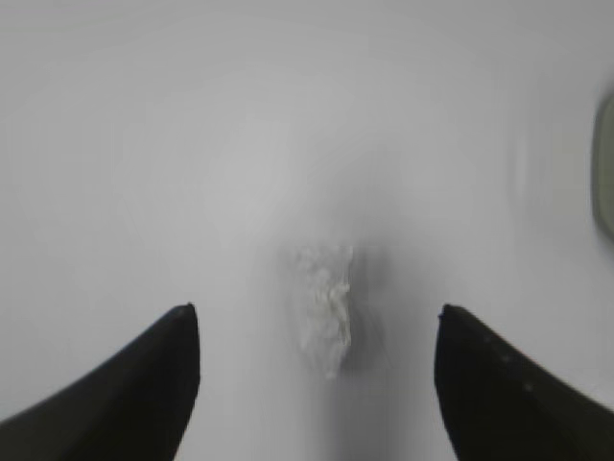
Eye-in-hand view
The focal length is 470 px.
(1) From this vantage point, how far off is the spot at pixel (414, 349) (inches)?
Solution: About 14.1 inches.
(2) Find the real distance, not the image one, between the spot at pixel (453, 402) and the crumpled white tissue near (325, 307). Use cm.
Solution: About 24.1 centimeters.
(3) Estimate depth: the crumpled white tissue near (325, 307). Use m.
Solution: About 0.347 meters.
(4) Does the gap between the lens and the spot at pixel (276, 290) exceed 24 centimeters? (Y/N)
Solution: Y.
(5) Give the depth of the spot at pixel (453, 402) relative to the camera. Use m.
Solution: About 0.108 meters.
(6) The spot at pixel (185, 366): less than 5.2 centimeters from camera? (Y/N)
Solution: N.
